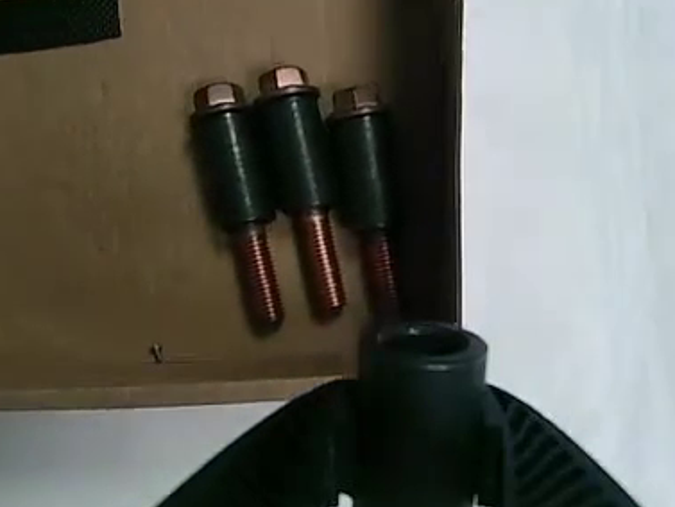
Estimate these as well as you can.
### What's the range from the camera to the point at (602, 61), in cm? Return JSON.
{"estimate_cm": 24.9}

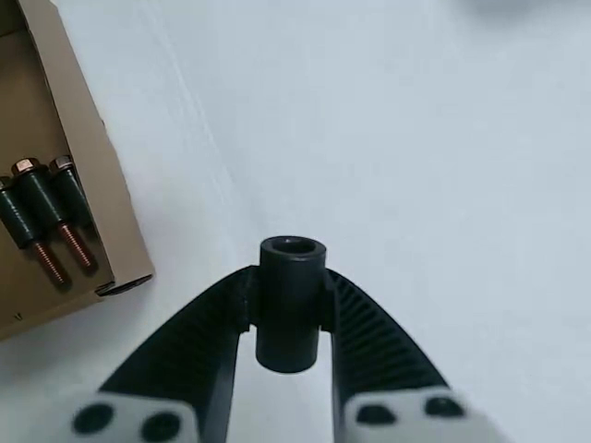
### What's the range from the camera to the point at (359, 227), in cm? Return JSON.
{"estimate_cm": 25.0}

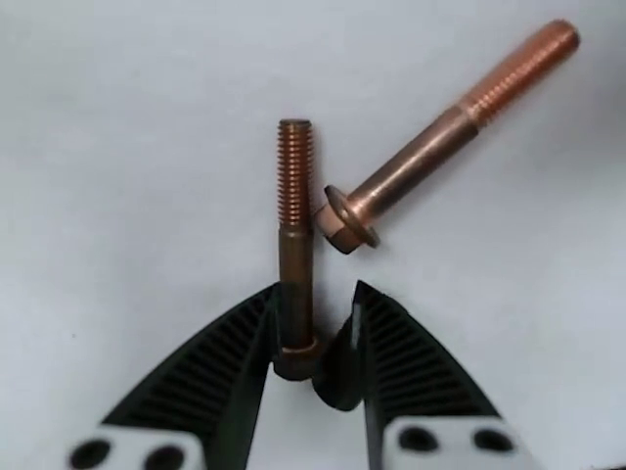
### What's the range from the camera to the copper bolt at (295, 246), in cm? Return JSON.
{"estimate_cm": 12.0}

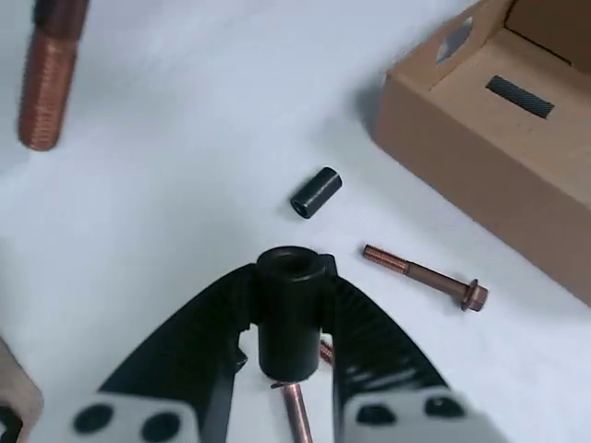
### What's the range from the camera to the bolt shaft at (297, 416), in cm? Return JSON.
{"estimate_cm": 20.6}

